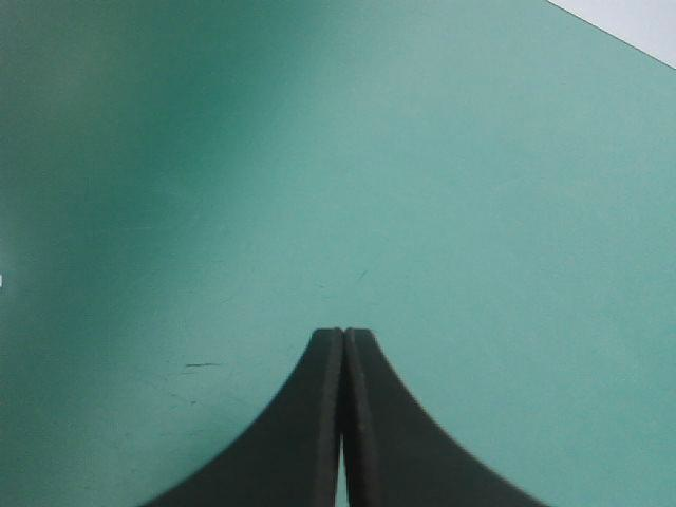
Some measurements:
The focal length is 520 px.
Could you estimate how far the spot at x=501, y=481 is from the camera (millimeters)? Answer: Looks like 66 millimeters.
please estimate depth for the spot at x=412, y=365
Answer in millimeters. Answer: It's 412 millimeters away.
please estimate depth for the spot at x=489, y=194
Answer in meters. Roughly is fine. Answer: It's 0.48 meters away.
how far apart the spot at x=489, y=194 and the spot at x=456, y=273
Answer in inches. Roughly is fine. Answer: Roughly 3 inches.
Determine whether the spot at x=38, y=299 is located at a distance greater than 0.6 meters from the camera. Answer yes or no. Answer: no
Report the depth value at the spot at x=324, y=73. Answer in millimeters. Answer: It's about 492 millimeters away.
